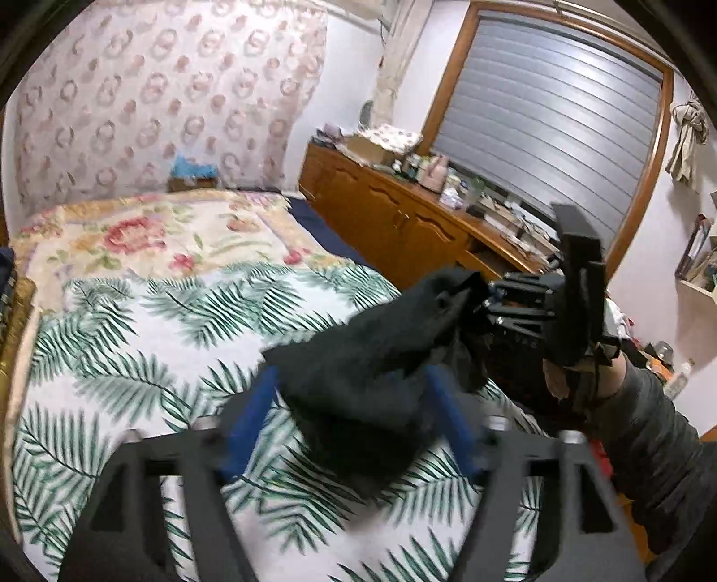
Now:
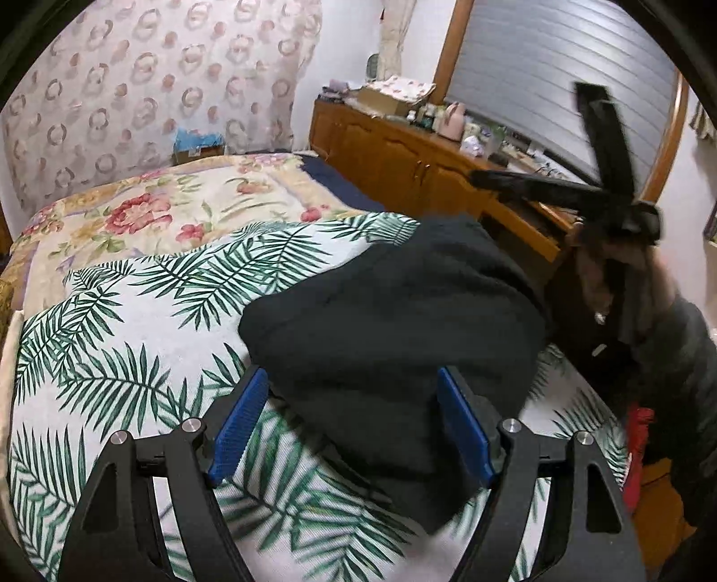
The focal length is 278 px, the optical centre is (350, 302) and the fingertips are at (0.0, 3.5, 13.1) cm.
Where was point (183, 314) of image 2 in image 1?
[186, 335]
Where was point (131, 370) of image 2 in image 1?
[144, 372]
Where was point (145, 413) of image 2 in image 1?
[155, 406]
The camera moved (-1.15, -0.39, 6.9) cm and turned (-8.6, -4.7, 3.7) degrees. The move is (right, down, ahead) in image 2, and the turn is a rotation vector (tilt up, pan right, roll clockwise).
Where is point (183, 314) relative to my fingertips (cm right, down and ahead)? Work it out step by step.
Match in image 1: (186, 335)
Lens distortion: too large to triangulate
Depth ~ 19.0 cm
Right of the camera ~ -13.2 cm
Down from the camera ~ 1.0 cm
From the fingertips = (right, down, depth) - fingertips = (-13.2, 1.0, 19.0) - (0.0, 3.5, 13.1) = (-13.2, -2.5, 5.9) cm
Would the fingertips close on that exact spot? no
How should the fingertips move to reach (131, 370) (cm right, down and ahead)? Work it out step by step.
Match in image 1: (144, 372)
Lens distortion: large, but it mostly cancels out here
Corrected for the turn = (144, 372) rotated by (8.6, 4.7, -3.7) degrees = (186, 338)
Parallax in x = 186 - 131 = 55 px
Pixels from centre = 186 - 350 = -164 px
Depth = (focal length * move right - pixels from centre * move ahead) / parallax = (278 * (-1.15) - (-164) * 6.9) / 55 = (-319.7 - (-1131.6)) / 55 = 811.9 / 55 = 14.8 cm
Right of the camera ~ -15.7 cm
Down from the camera ~ 4.9 cm
From the fingertips = (right, down, depth) - fingertips = (-15.7, 4.9, 14.8) - (0.0, 3.5, 13.1) = (-15.7, 1.4, 1.7) cm
Would the fingertips close on that exact spot? no
